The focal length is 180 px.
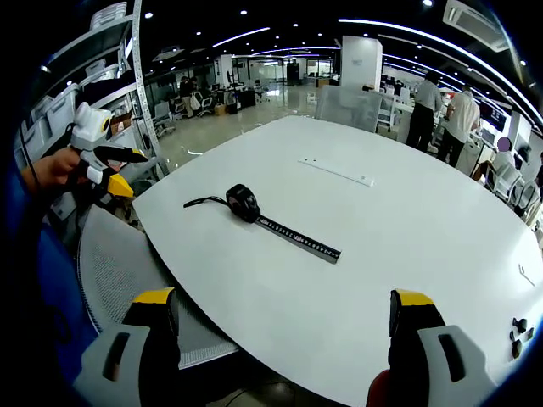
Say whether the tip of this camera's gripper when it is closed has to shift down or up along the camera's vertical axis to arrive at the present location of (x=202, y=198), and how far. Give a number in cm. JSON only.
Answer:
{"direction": "up", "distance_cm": 9.2}

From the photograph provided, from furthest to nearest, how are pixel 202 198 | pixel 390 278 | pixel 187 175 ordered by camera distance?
1. pixel 187 175
2. pixel 202 198
3. pixel 390 278

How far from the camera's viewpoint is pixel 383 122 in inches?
81.90

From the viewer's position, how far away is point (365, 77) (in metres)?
3.478

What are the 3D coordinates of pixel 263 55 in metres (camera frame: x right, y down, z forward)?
(-0.523, -5.307, 4.569)

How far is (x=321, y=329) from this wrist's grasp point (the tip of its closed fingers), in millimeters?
217

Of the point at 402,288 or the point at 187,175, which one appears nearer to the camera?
the point at 402,288

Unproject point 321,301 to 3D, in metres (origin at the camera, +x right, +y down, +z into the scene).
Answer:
(0.082, 0.175, 0.300)

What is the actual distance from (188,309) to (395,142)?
117.3cm

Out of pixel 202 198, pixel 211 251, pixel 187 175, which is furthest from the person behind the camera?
pixel 187 175

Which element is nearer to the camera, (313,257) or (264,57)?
(313,257)

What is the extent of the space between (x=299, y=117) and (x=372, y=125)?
0.530 m

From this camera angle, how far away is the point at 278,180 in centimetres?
58.6

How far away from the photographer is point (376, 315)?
0.263 meters

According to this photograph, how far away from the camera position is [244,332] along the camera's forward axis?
0.859 feet

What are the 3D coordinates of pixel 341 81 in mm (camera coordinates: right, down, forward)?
(1803, -3625, 4001)

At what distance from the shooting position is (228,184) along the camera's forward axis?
1.935ft

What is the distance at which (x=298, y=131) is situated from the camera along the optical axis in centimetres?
93.5

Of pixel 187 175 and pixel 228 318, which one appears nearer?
pixel 228 318

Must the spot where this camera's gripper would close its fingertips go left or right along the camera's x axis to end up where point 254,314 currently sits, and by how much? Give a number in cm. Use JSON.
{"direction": "left", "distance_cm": 4.7}

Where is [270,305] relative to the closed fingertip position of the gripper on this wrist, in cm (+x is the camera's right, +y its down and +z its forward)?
(-1.9, 12.0, 17.6)

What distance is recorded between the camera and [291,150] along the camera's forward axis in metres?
0.748

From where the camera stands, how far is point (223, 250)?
39.7 cm

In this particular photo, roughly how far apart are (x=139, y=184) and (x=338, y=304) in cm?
156.2

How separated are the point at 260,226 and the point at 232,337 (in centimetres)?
27.0

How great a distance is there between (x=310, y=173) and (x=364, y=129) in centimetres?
79.8

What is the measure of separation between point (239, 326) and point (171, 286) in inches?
7.59
